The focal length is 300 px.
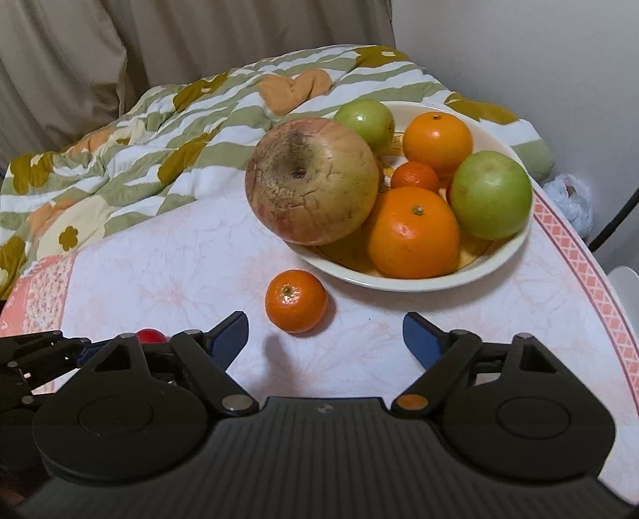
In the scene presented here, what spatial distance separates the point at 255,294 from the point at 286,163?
0.317 feet

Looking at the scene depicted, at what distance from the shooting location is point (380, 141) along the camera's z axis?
0.228 m

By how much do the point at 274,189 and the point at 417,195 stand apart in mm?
80

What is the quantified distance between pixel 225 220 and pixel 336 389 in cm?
16.5

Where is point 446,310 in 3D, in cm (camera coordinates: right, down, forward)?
(7.6, 3.9, 17.2)

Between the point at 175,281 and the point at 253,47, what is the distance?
4.060 feet

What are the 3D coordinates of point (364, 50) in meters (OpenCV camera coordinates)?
(0.141, -0.683, 0.867)

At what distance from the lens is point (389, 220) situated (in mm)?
160

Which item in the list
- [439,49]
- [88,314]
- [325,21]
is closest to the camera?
[88,314]

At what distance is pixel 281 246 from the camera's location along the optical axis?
0.726ft

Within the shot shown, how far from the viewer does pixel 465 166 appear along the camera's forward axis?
154 millimetres

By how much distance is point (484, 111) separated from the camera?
1.378 feet

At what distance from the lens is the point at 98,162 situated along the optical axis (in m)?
0.704

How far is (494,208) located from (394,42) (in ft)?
4.164

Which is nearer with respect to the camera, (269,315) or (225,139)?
(269,315)

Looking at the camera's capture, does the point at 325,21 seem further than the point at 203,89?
Yes

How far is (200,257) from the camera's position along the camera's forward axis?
22.8 cm

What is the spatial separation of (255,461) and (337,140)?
0.442 feet

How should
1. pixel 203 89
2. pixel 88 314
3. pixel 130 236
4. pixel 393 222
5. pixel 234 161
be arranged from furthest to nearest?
1. pixel 203 89
2. pixel 234 161
3. pixel 130 236
4. pixel 88 314
5. pixel 393 222

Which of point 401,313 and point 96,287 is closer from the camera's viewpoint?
point 401,313

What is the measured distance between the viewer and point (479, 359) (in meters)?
0.079

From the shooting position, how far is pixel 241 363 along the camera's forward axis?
173mm

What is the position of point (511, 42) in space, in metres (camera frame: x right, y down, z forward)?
(0.471, -0.517, 0.506)
